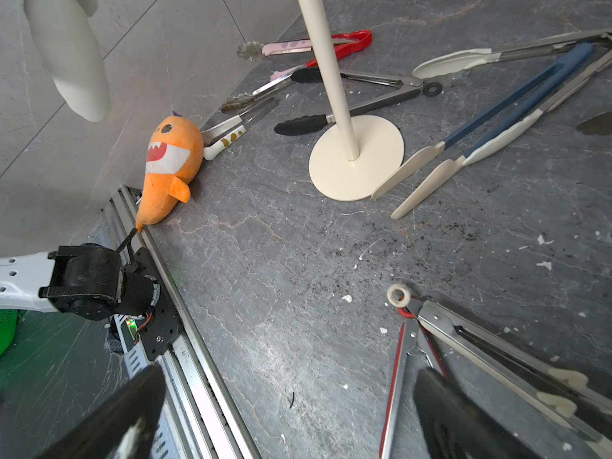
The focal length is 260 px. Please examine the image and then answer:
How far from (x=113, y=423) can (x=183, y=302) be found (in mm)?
397

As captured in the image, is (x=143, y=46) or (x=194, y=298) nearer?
(x=194, y=298)

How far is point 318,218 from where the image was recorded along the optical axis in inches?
14.93

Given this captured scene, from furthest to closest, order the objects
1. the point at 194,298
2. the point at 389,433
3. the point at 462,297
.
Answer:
the point at 194,298, the point at 462,297, the point at 389,433

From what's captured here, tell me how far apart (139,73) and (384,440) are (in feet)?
2.296

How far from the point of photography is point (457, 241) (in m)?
0.304

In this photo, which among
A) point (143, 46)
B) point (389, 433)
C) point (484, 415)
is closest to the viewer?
point (484, 415)

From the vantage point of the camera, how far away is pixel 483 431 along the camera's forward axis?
66 millimetres

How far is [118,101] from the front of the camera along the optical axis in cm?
52.2

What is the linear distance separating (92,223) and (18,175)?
0.157 metres

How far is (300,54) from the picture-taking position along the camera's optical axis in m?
0.531

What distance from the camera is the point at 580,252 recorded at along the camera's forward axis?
0.263 meters

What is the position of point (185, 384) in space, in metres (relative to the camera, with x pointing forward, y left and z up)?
(0.361, 0.173, -0.206)

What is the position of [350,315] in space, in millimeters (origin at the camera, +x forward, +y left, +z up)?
(316, -52, -97)

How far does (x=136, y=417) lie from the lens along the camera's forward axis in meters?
0.068

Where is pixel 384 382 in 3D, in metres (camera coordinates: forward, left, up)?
(0.281, -0.082, -0.152)

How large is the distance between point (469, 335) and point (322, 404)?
16.9cm

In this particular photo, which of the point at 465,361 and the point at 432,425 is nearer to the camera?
the point at 432,425

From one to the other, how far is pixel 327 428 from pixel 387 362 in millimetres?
94

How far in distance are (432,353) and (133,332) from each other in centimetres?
44.4

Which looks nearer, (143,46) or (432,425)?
(432,425)

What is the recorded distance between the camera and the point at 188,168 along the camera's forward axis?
467 millimetres

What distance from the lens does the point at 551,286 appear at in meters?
0.261
